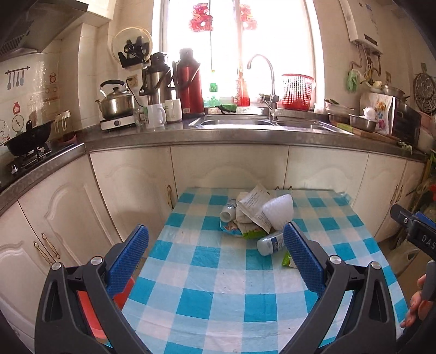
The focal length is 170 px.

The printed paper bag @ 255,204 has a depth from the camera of 15 inches.
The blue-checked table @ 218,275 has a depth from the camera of 11 inches.
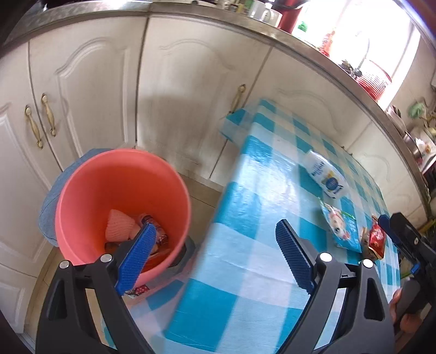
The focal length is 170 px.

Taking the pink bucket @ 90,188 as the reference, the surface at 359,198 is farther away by 2 inches.
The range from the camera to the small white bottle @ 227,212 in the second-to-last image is 16 inches.
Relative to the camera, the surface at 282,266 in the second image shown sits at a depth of 6 inches.
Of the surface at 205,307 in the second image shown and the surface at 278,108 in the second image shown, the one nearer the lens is the surface at 205,307 in the second image shown.
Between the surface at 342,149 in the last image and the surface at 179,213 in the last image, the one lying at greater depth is the surface at 342,149 in the last image.
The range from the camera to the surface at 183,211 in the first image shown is 19 inches.
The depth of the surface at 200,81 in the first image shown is 31 inches.
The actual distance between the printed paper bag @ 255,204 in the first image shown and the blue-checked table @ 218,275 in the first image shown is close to 7 inches.
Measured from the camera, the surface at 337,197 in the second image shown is 9 inches away.
